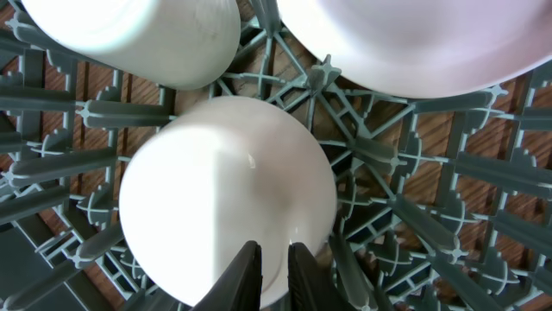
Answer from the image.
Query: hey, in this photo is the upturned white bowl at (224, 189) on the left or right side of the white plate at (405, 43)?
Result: Left.
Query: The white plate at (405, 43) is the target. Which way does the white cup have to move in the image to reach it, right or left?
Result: Right.
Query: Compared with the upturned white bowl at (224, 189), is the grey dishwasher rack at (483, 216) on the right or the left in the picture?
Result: Right.
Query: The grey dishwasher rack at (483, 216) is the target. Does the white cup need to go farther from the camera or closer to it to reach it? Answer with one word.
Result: Farther.
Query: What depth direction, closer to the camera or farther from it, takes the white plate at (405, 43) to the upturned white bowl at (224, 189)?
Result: Closer.
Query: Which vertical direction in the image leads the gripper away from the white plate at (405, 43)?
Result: Down.
